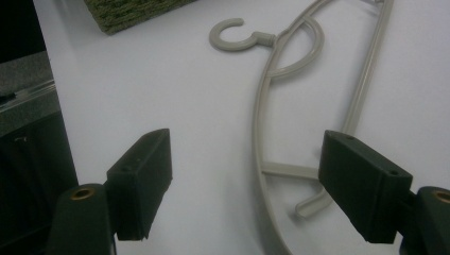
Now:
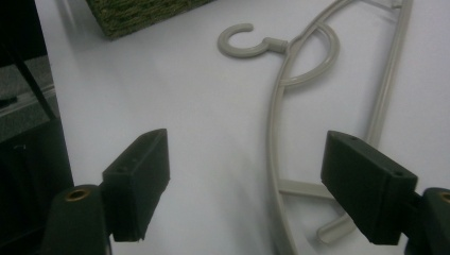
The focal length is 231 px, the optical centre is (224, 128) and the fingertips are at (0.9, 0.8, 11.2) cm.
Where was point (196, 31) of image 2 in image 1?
[189, 26]
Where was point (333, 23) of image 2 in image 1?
[319, 18]
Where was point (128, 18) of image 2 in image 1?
[124, 14]
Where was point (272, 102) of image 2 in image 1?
[258, 93]
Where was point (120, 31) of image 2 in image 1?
[116, 26]
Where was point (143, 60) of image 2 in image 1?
[138, 54]
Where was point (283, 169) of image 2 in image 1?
[267, 152]
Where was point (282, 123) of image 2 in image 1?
[268, 112]
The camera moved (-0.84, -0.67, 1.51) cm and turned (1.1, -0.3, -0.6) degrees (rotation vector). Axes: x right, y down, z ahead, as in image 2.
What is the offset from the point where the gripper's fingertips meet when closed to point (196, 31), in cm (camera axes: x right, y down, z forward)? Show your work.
In image 1: (189, 26)
Lens distortion: small
Corrected for the turn = (189, 26) rotated by (-1.1, 0.3, 0.6) degrees = (192, 31)
Parallax in x = 192 - 196 = -4 px, too small to triangulate
Depth: about 28.8 cm
Right of the camera = (x - centre x) * depth / focal length = (196 - 224) * 28.8 / 231 = -3.5 cm
Down from the camera = (y - centre y) * depth / focal length = (31 - 128) * 28.8 / 231 = -12.1 cm
Offset = (right, down, depth) - fingertips = (-3.5, -12.1, 28.8) - (0.9, 0.8, 11.2) = (-4.4, -12.9, 17.6) cm
Is that point where the fingertips would close? no
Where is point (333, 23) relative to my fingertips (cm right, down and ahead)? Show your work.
In image 1: (319, 18)
Lens distortion: small, but the parallax is too slight for a reliable depth
Depth: about 27.8 cm
Right of the camera: about 13.3 cm
Down from the camera: about -12.7 cm
Offset = (right, down, depth) - fingertips = (13.3, -12.7, 27.8) - (0.9, 0.8, 11.2) = (12.4, -13.5, 16.6) cm
Is that point where the fingertips would close? no
